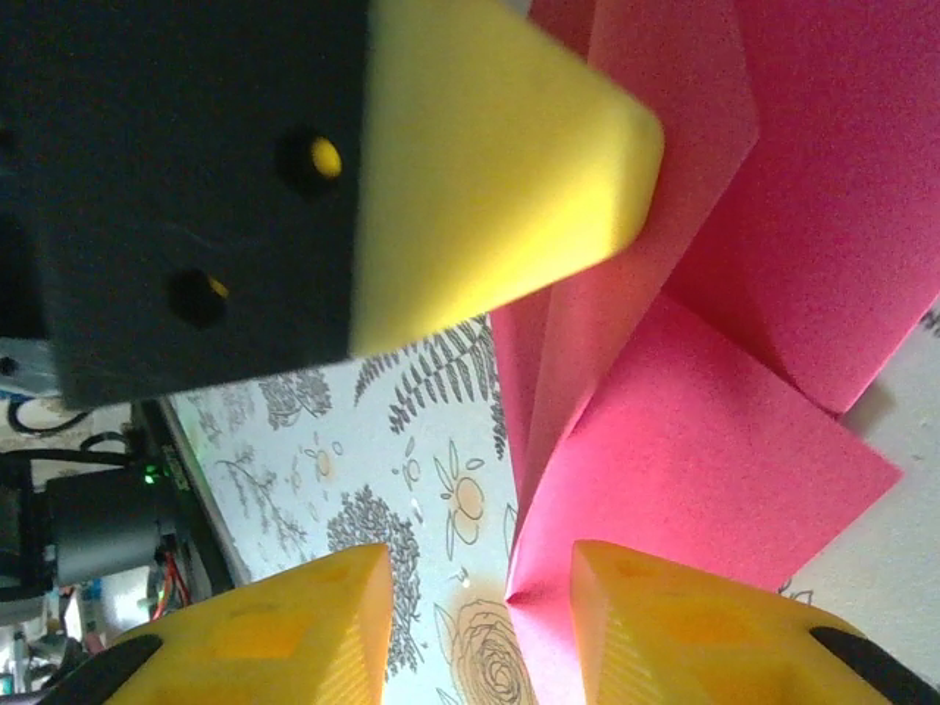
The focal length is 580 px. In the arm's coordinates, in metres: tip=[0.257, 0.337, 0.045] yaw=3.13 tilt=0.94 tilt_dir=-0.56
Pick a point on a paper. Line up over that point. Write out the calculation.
Paper: pixel (699, 463)
Spot straight below the gripper: (590, 532)
Gap right in the image: about 0.022 m
Gap up in the image: about 0.016 m
Image right, in the arm's axes = (cos(yaw), sin(yaw)) = (cos(3.13), sin(3.13)) = (-1.000, 0.012)
Image up, in the arm's axes = (-sin(yaw), cos(yaw)) = (-0.012, -1.000)
Move = gap right * image right + gap up * image up = 0.022 * (-1.000, 0.012) + 0.016 * (-0.012, -1.000) = (-0.022, -0.016) m
Goal = tip + move = (0.257, 0.337) + (-0.022, -0.016) = (0.235, 0.321) m
Length of the move = sqrt((-0.022)^2 + (-0.016)^2) = 0.027 m
Already lined up (within 0.02 m)? 0.027 >= 0.02, so no
